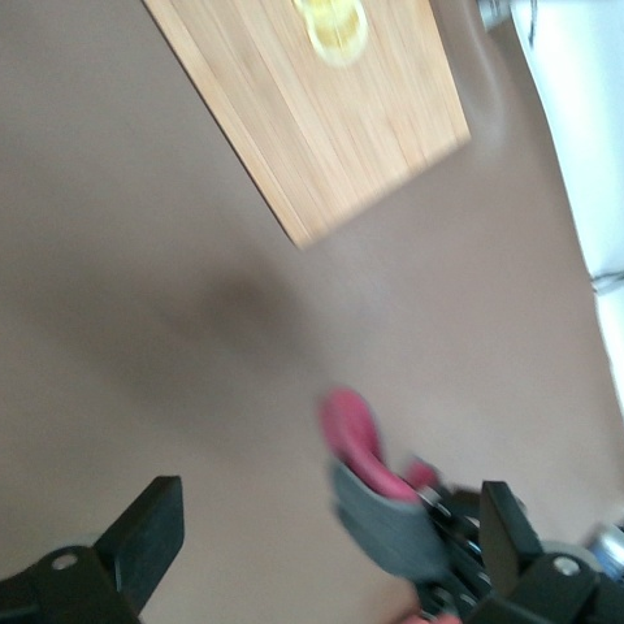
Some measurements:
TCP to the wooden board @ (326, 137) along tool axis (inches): 14.8
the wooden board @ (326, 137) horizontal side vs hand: left
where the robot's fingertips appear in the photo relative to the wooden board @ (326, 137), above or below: below
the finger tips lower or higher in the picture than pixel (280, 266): lower
